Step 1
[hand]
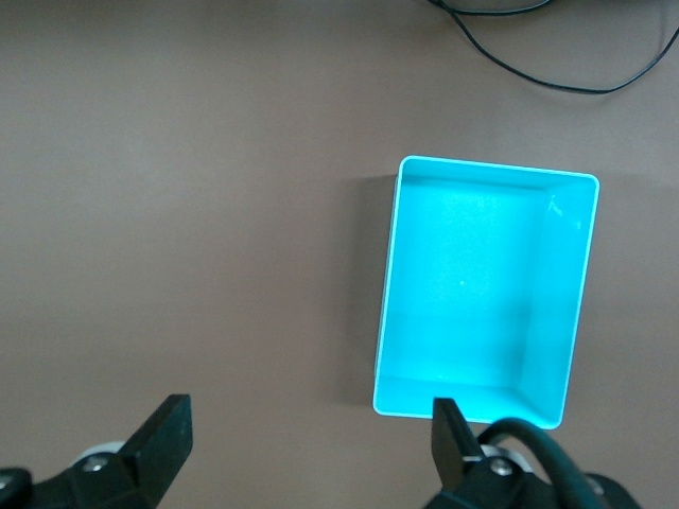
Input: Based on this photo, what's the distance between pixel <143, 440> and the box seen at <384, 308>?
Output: 15.7 inches.
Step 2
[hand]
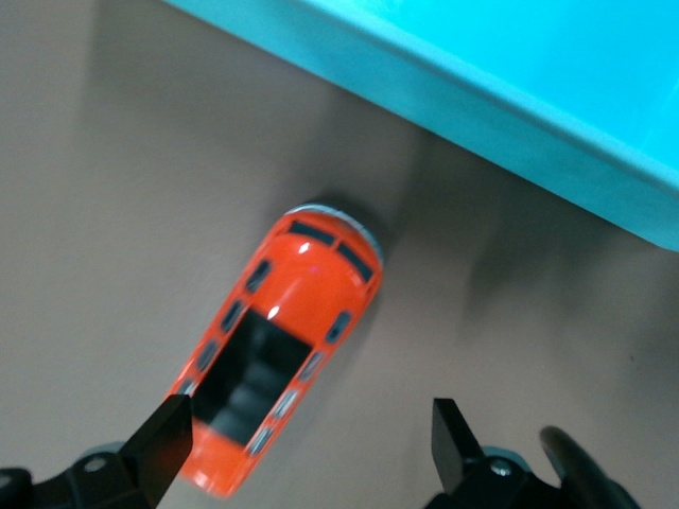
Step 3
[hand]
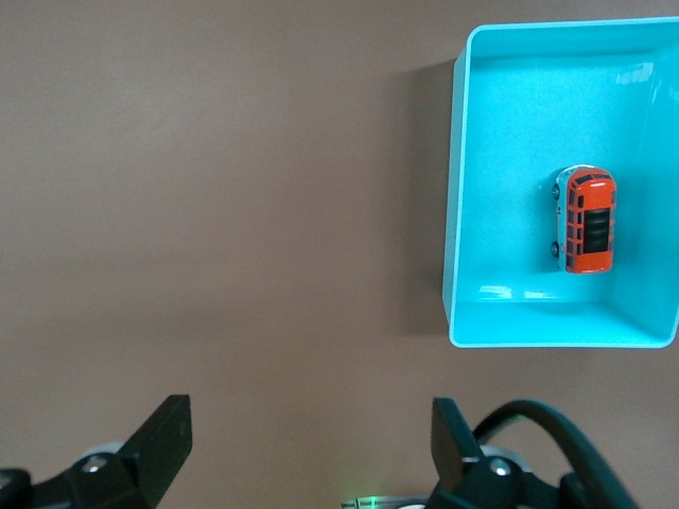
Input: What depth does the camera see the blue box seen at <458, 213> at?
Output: 16.0 inches.
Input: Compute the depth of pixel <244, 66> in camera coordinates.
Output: 18.5 inches.
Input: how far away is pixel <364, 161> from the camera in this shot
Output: 19.5 inches.
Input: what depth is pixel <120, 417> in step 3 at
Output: 24.9 inches.
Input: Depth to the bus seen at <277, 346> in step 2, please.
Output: 5.8 inches.
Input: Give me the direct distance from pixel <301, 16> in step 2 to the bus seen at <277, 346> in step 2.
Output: 4.1 inches.
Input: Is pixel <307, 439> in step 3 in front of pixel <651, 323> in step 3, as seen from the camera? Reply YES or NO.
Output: NO.
